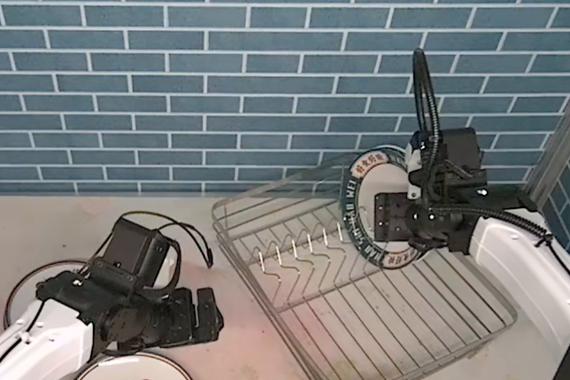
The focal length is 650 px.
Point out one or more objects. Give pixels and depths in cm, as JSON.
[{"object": "metal wire dish rack", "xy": [359, 326], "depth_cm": 103.2}]
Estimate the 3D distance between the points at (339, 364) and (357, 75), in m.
0.467
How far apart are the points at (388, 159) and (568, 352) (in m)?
0.573
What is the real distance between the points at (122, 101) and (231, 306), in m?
0.392
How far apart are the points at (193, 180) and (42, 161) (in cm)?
28.6
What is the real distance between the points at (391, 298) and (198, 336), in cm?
43.7
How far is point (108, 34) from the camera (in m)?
1.008
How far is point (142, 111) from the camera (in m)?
1.124
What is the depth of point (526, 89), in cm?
109.7
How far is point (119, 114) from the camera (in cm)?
113.1
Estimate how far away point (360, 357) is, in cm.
100.3
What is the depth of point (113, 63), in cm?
105.2
